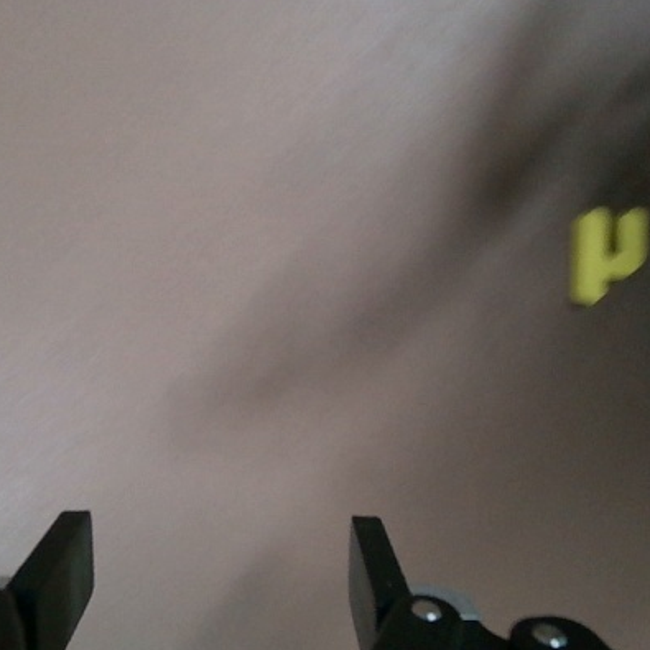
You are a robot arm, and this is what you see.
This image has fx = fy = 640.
left/right distance from the fingertips to the small yellow foam letter
Right 5.4 in.
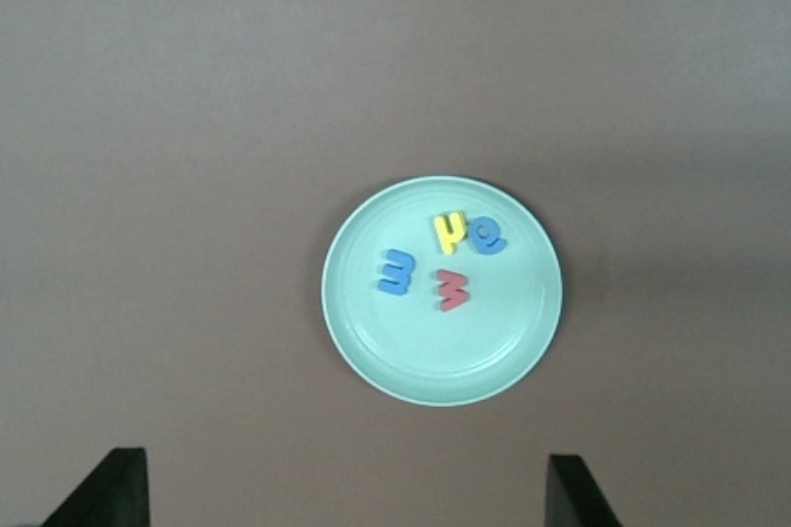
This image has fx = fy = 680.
left/right distance from the fingertips to the green plate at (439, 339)
Right 2.0 in.
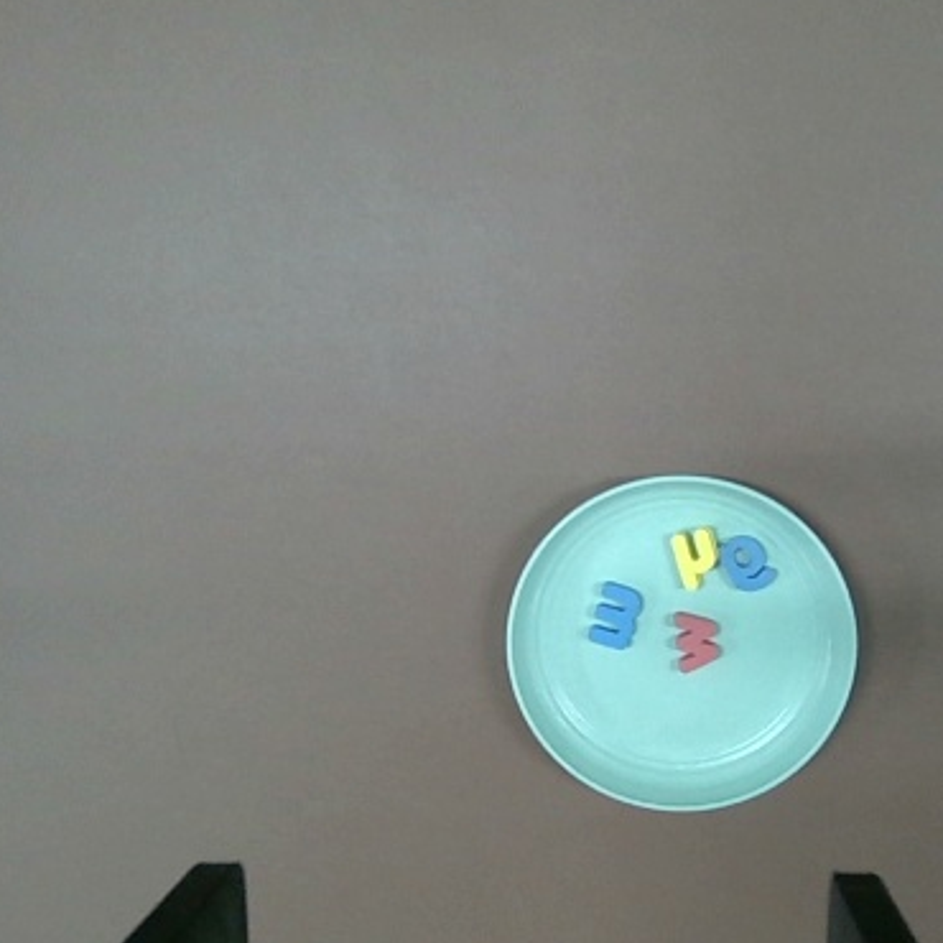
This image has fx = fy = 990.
left/right distance from the fingertips to the green plate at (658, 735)
Right 1.7 in.
